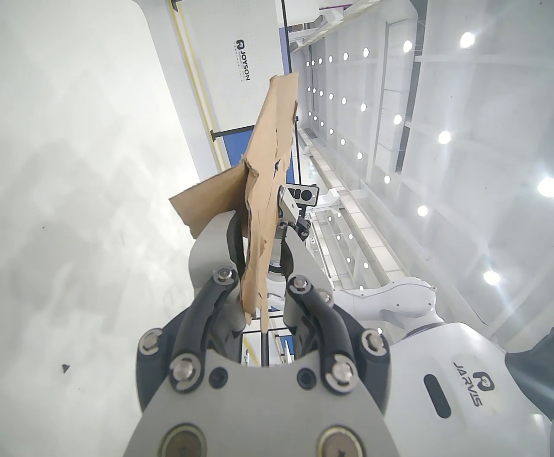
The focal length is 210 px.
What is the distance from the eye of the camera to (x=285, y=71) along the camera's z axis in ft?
8.23

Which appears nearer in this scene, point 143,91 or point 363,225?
point 143,91

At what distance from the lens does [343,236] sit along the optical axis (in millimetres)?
6697

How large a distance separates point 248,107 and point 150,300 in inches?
114.64

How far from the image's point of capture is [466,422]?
0.919 feet

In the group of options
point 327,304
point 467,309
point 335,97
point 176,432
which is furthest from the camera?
point 335,97

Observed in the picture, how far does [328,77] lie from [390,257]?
5.95m

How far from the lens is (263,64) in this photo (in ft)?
7.71

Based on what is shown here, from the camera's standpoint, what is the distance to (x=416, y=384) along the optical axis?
1.182ft

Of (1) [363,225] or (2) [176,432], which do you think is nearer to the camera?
(2) [176,432]

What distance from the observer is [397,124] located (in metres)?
4.60

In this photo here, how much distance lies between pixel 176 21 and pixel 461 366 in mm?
3301

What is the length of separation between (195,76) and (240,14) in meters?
0.81

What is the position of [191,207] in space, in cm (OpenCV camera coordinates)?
(-4.1, -1.4, 11.7)

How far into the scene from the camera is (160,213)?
0.36m

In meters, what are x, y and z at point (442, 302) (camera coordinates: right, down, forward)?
(3.635, 1.433, 4.029)

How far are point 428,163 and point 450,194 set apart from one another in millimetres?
769

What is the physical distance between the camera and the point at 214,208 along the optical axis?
0.402 ft

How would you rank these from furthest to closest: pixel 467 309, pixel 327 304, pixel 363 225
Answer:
pixel 363 225 > pixel 467 309 > pixel 327 304

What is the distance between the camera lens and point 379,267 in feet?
17.37

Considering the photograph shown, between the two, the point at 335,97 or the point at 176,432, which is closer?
the point at 176,432

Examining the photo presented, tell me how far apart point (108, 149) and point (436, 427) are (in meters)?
0.65

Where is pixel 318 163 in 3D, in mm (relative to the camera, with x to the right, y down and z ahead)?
(1938, -2460, 7395)
